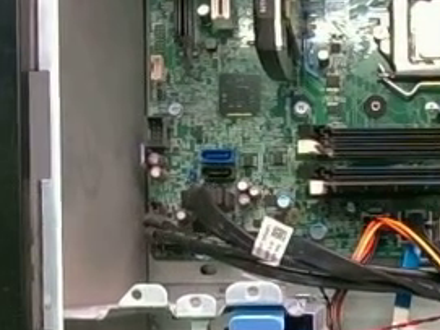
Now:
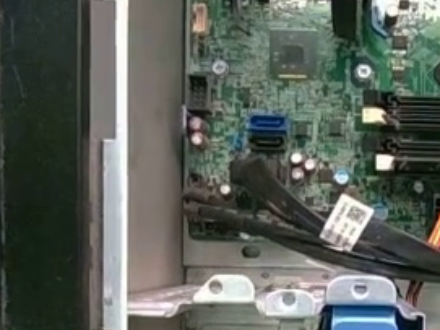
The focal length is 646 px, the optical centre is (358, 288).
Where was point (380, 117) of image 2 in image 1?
[313, 148]
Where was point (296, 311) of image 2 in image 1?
[202, 312]
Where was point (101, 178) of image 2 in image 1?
[40, 210]
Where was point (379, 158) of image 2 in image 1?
[312, 183]
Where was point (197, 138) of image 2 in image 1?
[155, 172]
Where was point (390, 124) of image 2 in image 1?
[323, 153]
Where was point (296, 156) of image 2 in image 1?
[242, 184]
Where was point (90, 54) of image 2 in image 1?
[28, 114]
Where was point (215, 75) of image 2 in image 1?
[171, 116]
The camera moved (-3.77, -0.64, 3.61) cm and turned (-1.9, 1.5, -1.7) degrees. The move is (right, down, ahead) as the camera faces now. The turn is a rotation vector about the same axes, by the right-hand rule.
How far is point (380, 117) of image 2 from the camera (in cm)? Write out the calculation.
Match in image 1: (313, 148)
Lens distortion: small
With the camera's turn undone = (313, 148) rotated by (1.9, -1.5, 1.7) degrees = (300, 124)
Shift in x = 300 - 380 = -80 px
Pixels from centre = 300 - 358 = -58 px
Depth = (focal length × move right - pixels from centre × move ahead) / shift = (646 × (-3.77) - (-58) × 3.61) / (-80) = (-2435.42 - (-209.38)) / (-80) = -2226.04 / (-80) = 27.8 cm
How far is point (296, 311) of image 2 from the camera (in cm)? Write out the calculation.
Match in image 1: (202, 312)
Lens distortion: small
With the camera's turn undone = (202, 312) rotated by (1.9, -1.5, 1.7) degrees = (184, 286)
Shift in x = 184 - 296 = -112 px
Pixels from centre = 184 - 358 = -174 px
Depth = (focal length × move right - pixels from centre × move ahead) / shift = (646 × (-3.77) - (-174) × 3.61) / (-112) = (-2435.42 - (-628.14)) / (-112) = -1807.28 / (-112) = 16.1 cm
